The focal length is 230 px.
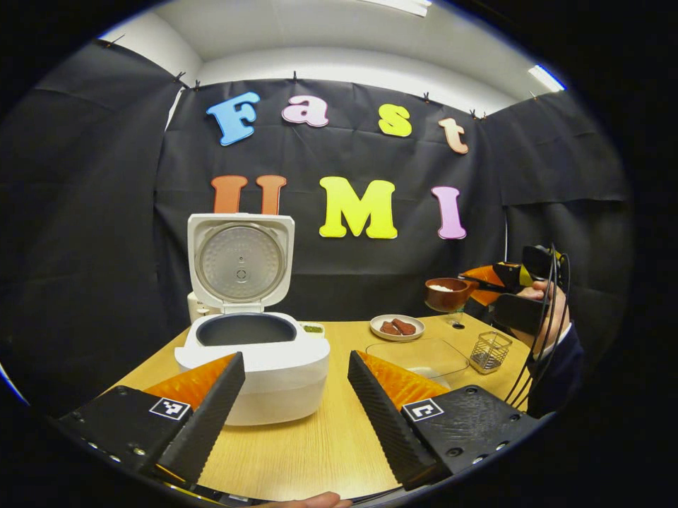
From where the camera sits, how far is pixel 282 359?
240 mm

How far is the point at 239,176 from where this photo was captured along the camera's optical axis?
0.813m

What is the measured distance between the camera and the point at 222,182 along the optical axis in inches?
31.34

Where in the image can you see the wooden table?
[321, 445]

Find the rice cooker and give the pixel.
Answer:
[251, 360]

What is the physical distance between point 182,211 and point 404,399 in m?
0.984

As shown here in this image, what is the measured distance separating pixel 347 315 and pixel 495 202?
3.233 ft

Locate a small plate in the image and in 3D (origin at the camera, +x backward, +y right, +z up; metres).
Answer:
[397, 327], at (-0.723, 0.210, -0.284)

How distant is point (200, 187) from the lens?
770 millimetres

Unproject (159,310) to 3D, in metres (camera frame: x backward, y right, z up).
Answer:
(-0.694, -0.742, -0.275)

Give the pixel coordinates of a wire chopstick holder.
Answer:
(489, 350)

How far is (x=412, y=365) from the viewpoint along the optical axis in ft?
1.587

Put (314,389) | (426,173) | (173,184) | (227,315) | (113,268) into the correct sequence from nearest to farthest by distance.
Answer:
(314,389)
(227,315)
(113,268)
(173,184)
(426,173)

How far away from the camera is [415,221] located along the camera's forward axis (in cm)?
92.9

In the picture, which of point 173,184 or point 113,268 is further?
point 173,184

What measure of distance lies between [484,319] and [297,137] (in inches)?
50.92

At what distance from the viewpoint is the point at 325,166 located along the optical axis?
0.877m

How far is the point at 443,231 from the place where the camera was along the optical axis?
36.75 inches

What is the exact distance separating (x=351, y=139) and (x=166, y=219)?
0.893 m

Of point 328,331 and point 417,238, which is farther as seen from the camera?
point 417,238

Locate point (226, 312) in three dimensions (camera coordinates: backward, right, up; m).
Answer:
(-0.445, -0.249, -0.150)
